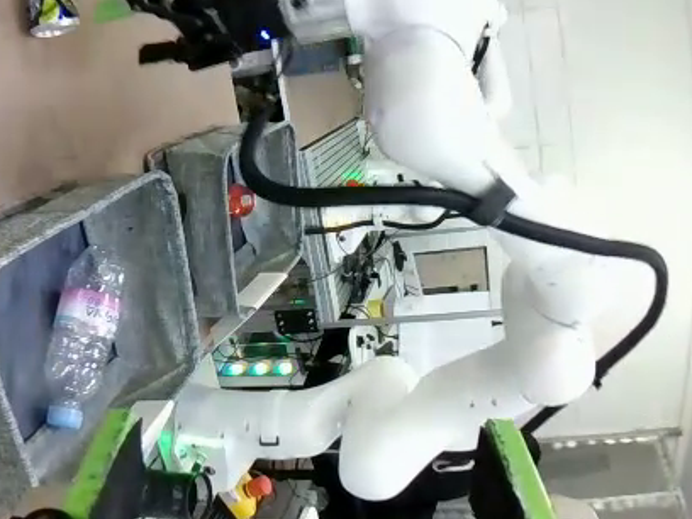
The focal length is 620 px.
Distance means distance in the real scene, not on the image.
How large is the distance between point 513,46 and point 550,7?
0.332 m

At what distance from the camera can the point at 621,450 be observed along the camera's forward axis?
4274 millimetres

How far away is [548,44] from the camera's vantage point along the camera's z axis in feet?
10.949

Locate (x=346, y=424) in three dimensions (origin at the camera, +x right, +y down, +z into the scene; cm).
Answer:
(0.4, 25.5, 93.0)

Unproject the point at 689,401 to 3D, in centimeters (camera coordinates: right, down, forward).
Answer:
(245.8, 96.5, 382.5)

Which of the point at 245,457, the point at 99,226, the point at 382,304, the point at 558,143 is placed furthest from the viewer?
the point at 558,143

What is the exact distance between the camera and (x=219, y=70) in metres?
0.942

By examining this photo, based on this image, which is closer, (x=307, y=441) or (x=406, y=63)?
(x=406, y=63)

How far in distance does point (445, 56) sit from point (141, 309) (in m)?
0.397

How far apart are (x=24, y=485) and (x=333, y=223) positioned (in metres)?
1.711

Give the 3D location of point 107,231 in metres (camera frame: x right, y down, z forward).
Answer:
(-0.241, -0.030, 0.592)

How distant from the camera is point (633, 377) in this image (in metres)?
3.974

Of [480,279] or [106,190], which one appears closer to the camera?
[106,190]

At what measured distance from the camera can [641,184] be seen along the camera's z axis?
3.492 m

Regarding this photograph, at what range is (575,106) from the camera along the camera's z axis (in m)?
3.430

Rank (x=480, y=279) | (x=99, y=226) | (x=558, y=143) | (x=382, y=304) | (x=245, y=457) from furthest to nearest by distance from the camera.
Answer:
1. (x=558, y=143)
2. (x=480, y=279)
3. (x=382, y=304)
4. (x=245, y=457)
5. (x=99, y=226)

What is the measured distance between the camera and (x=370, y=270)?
2.589 meters

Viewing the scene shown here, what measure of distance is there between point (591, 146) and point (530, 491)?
12.292 ft

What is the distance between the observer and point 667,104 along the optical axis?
3.280m

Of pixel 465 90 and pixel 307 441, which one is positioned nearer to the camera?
pixel 465 90

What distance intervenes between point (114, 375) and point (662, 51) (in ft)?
11.820

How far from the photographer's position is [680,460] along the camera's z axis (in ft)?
12.840

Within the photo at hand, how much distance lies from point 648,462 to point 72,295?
463.8 cm
